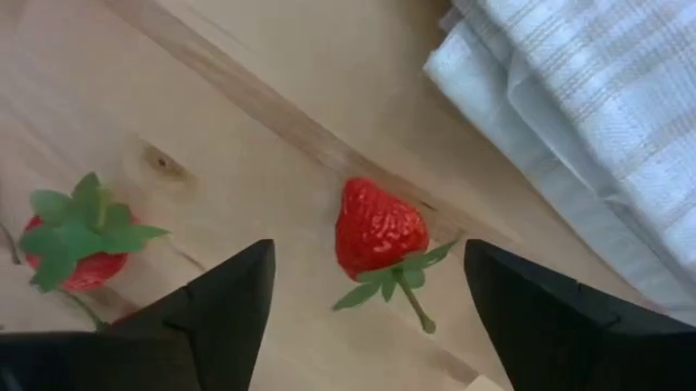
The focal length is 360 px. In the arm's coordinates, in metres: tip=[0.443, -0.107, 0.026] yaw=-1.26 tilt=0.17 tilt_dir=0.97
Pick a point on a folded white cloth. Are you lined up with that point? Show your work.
Folded white cloth: pixel (609, 109)
Going straight down, the gripper lands at: (380, 253)
Error right in the picture ≈ 0.063 m
Error up in the picture ≈ 0.044 m
Picture right, in the arm's axes = (cos(yaw), sin(yaw)) = (cos(-1.26), sin(-1.26)) = (0.306, -0.952)
Picture up, in the arm's axes = (-sin(yaw), cos(yaw)) = (0.952, 0.306)
Move = error right × picture right + error up × picture up = 0.063 × (0.306, -0.952) + 0.044 × (0.952, 0.306) = (0.061, -0.047) m
New position = tip + move = (0.443, -0.107) + (0.061, -0.047) = (0.504, -0.154) m
Length of the move = √(0.061² + (-0.047)²) = 0.077 m
Lined up (within 0.02 m)? 0.077 ≥ 0.02, so no
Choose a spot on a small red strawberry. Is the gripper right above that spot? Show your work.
Small red strawberry: pixel (380, 230)
Going straight down, the gripper lands at: (380, 253)
Error right in the picture ≈ 0.000 m
Error up in the picture ≈ 0.006 m
Picture right, in the arm's axes = (cos(yaw), sin(yaw)) = (cos(-1.26), sin(-1.26)) = (0.306, -0.952)
Picture up, in the arm's axes = (-sin(yaw), cos(yaw)) = (0.952, 0.306)
Move = error right × picture right + error up × picture up = 0.000 × (0.306, -0.952) + 0.006 × (0.952, 0.306) = (0.006, 0.002) m
New position = tip + move = (0.443, -0.107) + (0.006, 0.002) = (0.449, -0.105) m
Length of the move = √(0.006² + 0.002²) = 0.006 m
Lined up (within 0.02 m)? 0.006 < 0.02, so yes
